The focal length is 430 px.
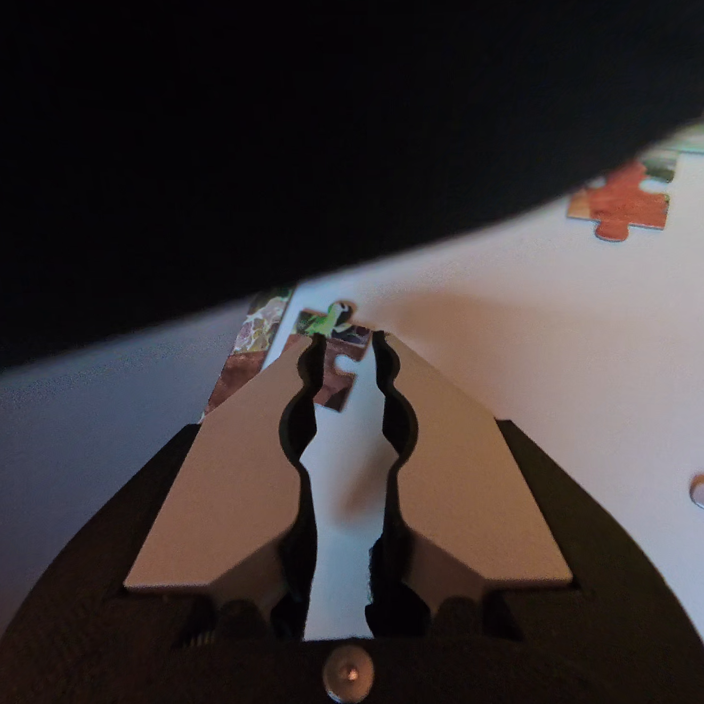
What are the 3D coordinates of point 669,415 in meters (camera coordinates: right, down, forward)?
(0.096, 0.020, 0.128)

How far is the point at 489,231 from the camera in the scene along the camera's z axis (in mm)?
167

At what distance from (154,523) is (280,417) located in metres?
0.033

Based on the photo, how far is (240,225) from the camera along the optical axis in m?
0.167

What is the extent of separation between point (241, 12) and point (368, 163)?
0.041 ft

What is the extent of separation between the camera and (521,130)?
33 mm

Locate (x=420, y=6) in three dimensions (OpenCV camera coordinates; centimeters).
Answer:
(0.4, -2.2, 2.9)

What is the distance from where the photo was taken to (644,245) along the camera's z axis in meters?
0.150

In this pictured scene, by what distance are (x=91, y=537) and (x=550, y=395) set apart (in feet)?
0.424

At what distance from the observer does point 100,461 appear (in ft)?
0.562

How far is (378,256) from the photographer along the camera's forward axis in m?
0.184

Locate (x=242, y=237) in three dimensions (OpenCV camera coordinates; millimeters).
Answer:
(-42, -43, 168)

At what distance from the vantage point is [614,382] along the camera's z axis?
13.6 cm

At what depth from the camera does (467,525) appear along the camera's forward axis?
71 mm

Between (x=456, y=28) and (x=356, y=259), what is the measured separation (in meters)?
0.161

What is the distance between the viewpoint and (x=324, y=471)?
0.148 metres

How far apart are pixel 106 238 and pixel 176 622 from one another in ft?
0.170
